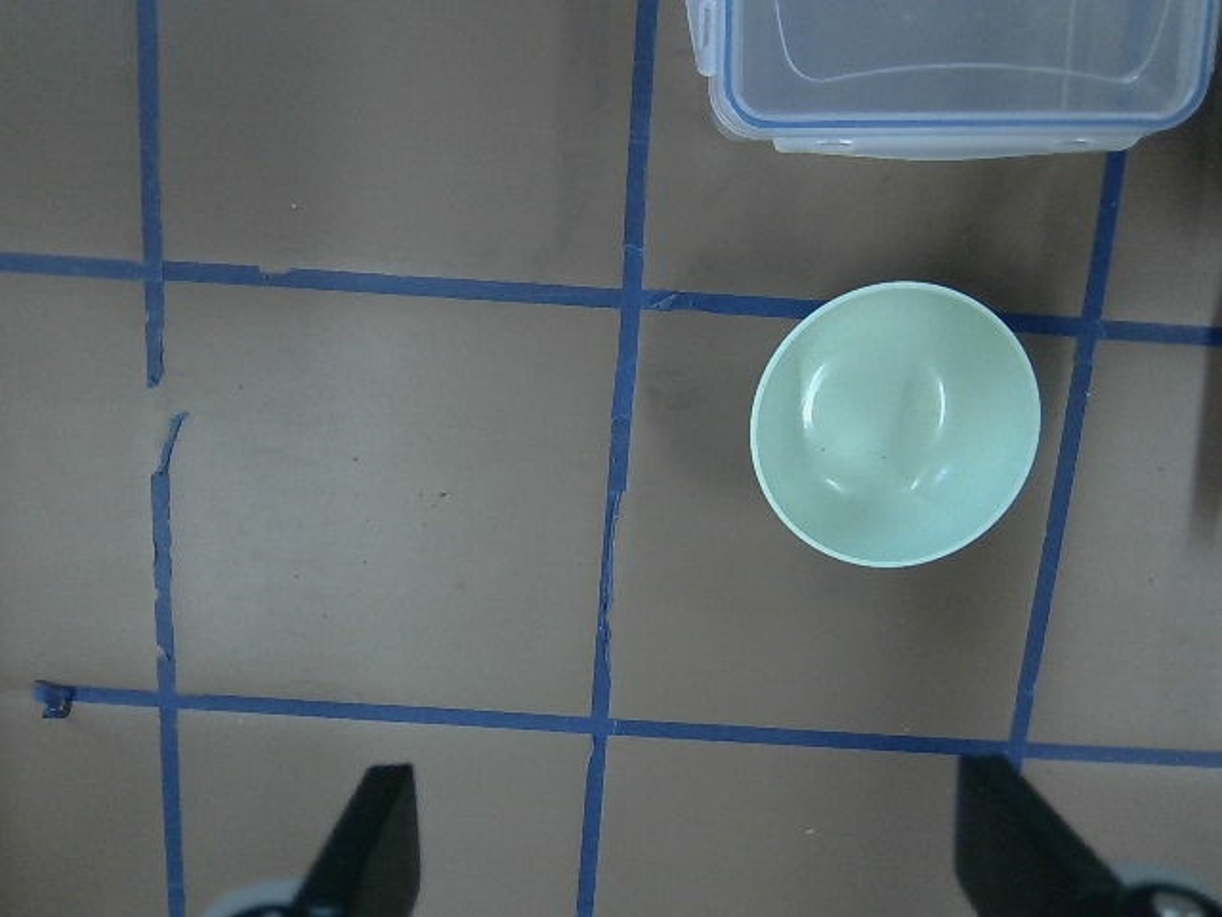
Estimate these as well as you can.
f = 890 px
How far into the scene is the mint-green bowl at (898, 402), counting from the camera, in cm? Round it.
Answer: 46
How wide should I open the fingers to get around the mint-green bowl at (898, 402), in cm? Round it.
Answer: 13
